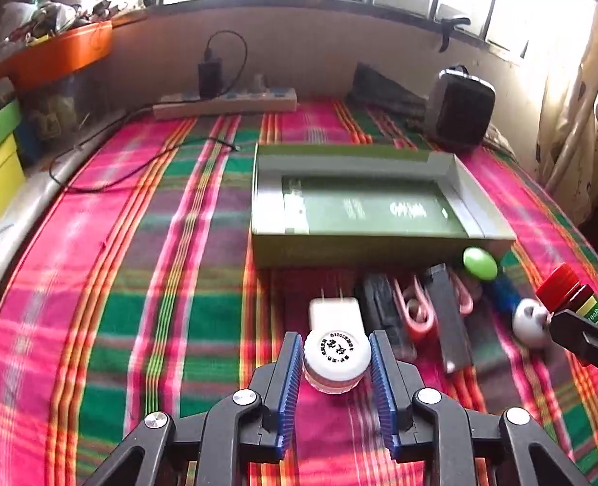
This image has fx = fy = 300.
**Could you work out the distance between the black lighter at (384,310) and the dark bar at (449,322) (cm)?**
4.9

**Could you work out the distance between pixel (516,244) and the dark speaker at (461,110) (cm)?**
25.0

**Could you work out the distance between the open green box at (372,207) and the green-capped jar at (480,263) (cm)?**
12.1

